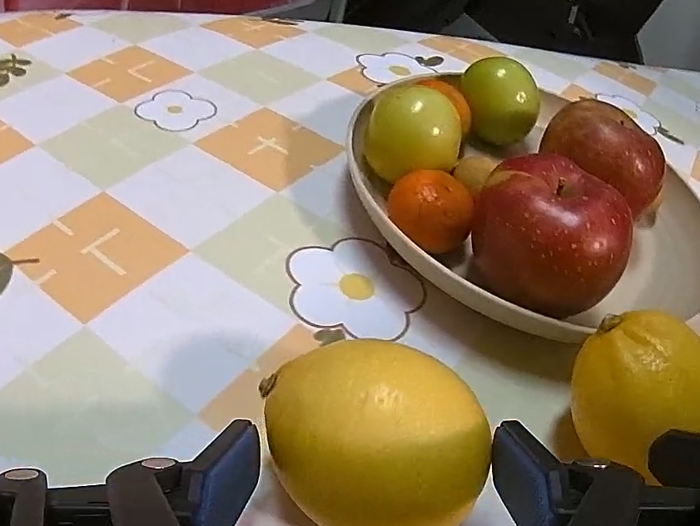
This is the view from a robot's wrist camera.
[request] If someone named the wrong side of the red apple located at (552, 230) for the yellow lemon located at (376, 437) from the camera's view, which side would a correction say: right or left?
[reply] left
[request] Going to the yellow lemon after the red apple, would the gripper head left or right?
[reply] left
[request] If a sonar at the camera pinged, whose echo would come back first, the red apple or the yellow lemon?
[reply] the yellow lemon
[request] Someone says the yellow lemon is farther from the camera than the red apple. Are they right?
[reply] no
